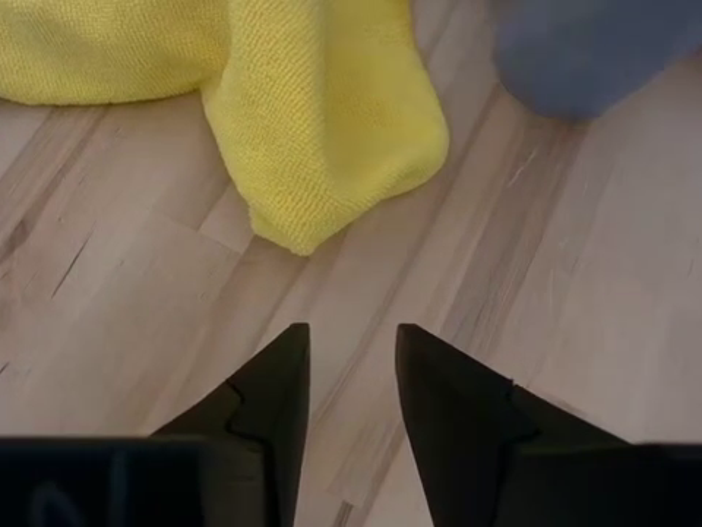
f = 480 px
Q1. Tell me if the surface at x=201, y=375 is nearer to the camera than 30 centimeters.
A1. yes

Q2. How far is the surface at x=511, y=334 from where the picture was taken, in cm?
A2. Roughly 21.1 centimeters from the viewpoint.

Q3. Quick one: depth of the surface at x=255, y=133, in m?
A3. Close to 0.172 meters.

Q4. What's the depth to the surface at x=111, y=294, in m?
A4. 0.190 meters, roughly.

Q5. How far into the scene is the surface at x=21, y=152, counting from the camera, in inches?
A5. 7.9 inches or so.

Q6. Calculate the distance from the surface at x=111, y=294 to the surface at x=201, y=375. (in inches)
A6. Around 2.0 inches, point to point.

